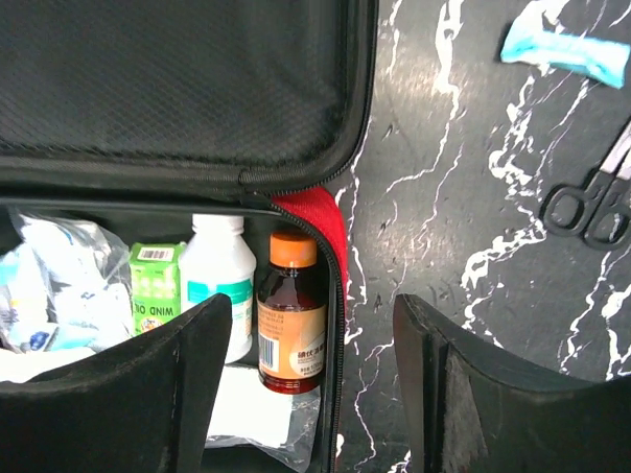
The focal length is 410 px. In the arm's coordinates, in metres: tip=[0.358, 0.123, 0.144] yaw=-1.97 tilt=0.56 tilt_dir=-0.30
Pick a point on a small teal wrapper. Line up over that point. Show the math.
Small teal wrapper: pixel (597, 57)
Where the gripper would land: (319, 260)
Error right in the picture ≈ 0.156 m
Error up in the picture ≈ 0.099 m
Picture right, in the arm's axes = (cos(yaw), sin(yaw)) = (cos(-1.97), sin(-1.97)) = (-0.389, -0.921)
Picture up, in the arm's axes = (-sin(yaw), cos(yaw)) = (0.921, -0.389)
Move = error right × picture right + error up × picture up = 0.156 × (-0.389, -0.921) + 0.099 × (0.921, -0.389) = (0.030, -0.182) m
Goal = tip + move = (0.358, 0.123) + (0.030, -0.182) = (0.388, -0.059) m
Distance to move = √(0.030² + (-0.182)²) = 0.184 m
Already lined up (within 0.02 m)? 0.184 ≥ 0.02, so no
